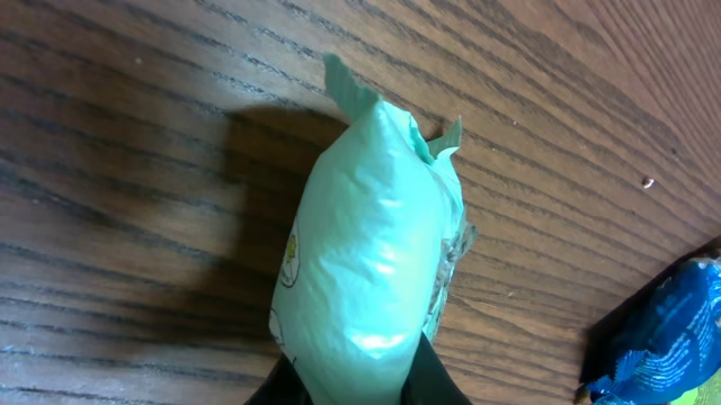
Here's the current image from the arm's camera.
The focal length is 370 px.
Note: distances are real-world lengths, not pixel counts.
Judging from the image, how far is pixel column 33, row 239 from pixel column 686, row 97?
Answer:
~28 centimeters
Judging from the image, how far is pixel column 644, row 230 from pixel column 138, row 284?
Answer:
~25 centimeters
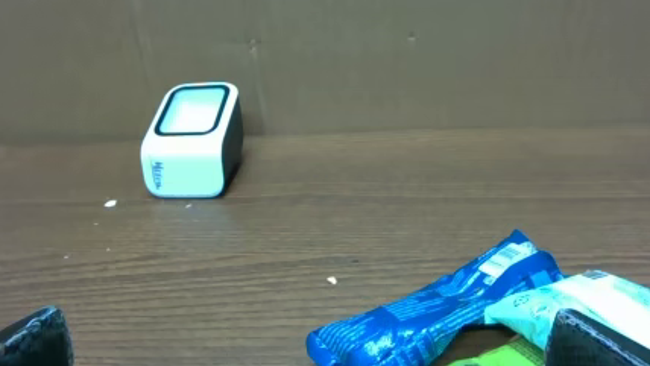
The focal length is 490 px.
Judging from the image, how far is pixel column 178, row 312 from pixel column 132, row 99?
Answer:
~38 centimeters
Judging from the image, how far is pixel column 23, row 272 from pixel column 567, row 356?
Answer:
~46 centimeters
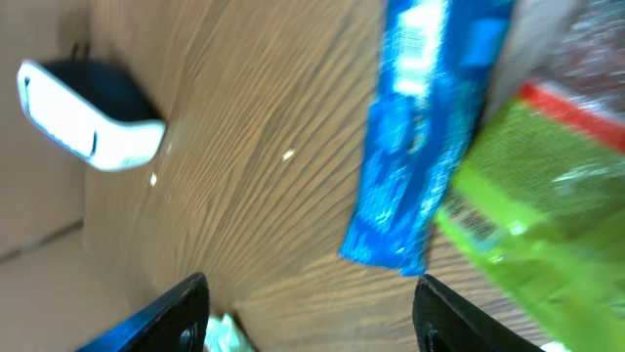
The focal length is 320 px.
Judging from the image, how far is pixel column 22, row 237 from pixel column 280, row 76?
Answer:
~86 centimeters
Judging from the image, how far is pixel column 486, row 217 from pixel column 126, row 122?
Answer:
~33 centimeters
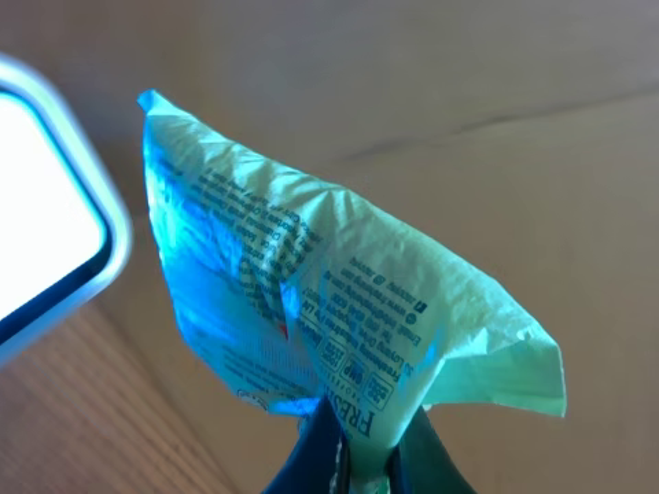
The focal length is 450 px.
Judging from the image, how far is pixel column 656, row 139 from pixel column 91, row 354?
Answer:
~32 centimeters
Judging from the image, how far is pixel column 313, row 342 from pixel column 162, row 292?
Answer:
~23 centimeters
